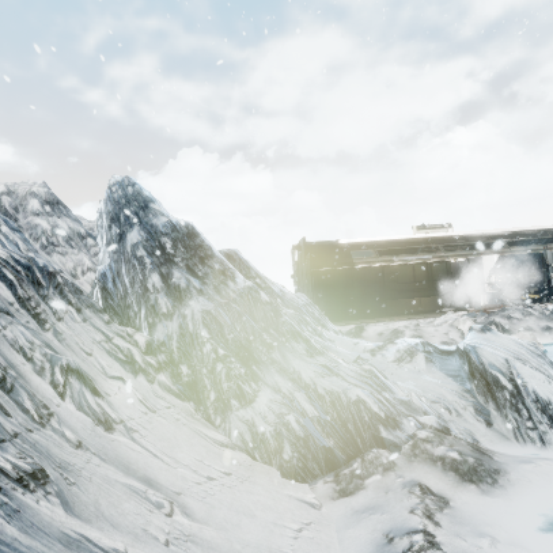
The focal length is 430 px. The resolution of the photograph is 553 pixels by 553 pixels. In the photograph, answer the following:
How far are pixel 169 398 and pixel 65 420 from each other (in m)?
1.97

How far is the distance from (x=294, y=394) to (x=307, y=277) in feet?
57.6

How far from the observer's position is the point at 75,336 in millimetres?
5757

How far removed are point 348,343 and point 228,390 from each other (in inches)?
143

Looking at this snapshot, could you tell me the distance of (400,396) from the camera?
6793mm

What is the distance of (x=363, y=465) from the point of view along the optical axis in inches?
200

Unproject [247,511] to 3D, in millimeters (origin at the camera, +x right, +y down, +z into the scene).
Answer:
(-276, 2314, 4223)

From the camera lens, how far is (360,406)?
5.67m

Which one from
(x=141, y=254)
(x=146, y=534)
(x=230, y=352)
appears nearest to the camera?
(x=146, y=534)

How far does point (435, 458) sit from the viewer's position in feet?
17.1

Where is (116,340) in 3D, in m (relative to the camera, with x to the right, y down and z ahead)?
(-2.33, 0.94, 6.35)

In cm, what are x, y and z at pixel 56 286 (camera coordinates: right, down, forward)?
(-311, 15, 621)

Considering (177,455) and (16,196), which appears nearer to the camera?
(177,455)

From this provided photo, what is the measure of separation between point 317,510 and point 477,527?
1571 mm

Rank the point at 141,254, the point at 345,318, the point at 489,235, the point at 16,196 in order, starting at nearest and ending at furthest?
1. the point at 141,254
2. the point at 16,196
3. the point at 345,318
4. the point at 489,235

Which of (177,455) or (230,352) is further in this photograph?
(230,352)

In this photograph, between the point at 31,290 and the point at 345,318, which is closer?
the point at 31,290

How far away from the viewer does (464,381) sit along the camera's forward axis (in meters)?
7.46

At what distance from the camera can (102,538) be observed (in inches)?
120

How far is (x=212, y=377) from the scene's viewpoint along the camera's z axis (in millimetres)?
6396

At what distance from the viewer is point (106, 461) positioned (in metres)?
4.00

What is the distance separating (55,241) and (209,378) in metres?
5.55

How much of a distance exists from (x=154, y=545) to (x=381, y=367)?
224 inches
